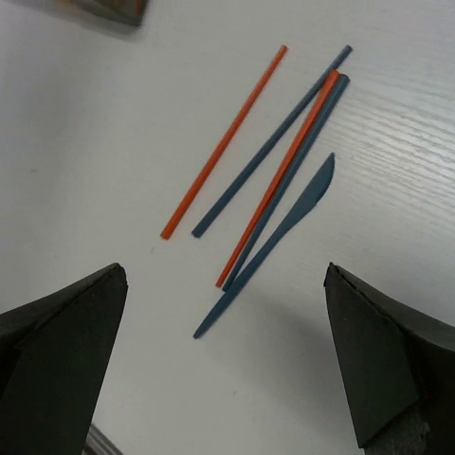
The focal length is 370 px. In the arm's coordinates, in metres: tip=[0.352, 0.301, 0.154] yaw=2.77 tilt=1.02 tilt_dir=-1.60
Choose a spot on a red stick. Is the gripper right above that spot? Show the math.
Red stick: at (209, 165)
Spot straight below the gripper: (322, 263)
Error right in the image ≈ -0.092 m
Error up in the image ≈ 0.080 m
Image right, in the arm's axes = (cos(yaw), sin(yaw)) = (cos(2.77), sin(2.77)) = (-0.932, 0.363)
Image up, in the arm's axes = (-sin(yaw), cos(yaw)) = (-0.363, -0.932)
Move = error right × image right + error up × image up = -0.092 × (-0.932, 0.363) + 0.080 × (-0.363, -0.932) = (0.057, -0.108) m
New position = tip + move = (0.352, 0.301) + (0.057, -0.108) = (0.409, 0.193) m
Length of the move = √(0.057² + (-0.108)²) = 0.122 m
Lined up (within 0.02 m)? 0.122 ≥ 0.02, so no
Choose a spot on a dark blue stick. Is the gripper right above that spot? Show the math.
Dark blue stick: at (204, 225)
Spot straight below the gripper: (322, 263)
Error right in the image ≈ -0.100 m
Error up in the image ≈ 0.030 m
Image right, in the arm's axes = (cos(yaw), sin(yaw)) = (cos(2.77), sin(2.77)) = (-0.932, 0.363)
Image up, in the arm's axes = (-sin(yaw), cos(yaw)) = (-0.363, -0.932)
Move = error right × image right + error up × image up = -0.100 × (-0.932, 0.363) + 0.030 × (-0.363, -0.932) = (0.082, -0.064) m
New position = tip + move = (0.352, 0.301) + (0.082, -0.064) = (0.434, 0.237) m
Length of the move = √(0.082² + (-0.064)²) = 0.104 m
Lined up (within 0.02 m)? 0.104 ≥ 0.02, so no
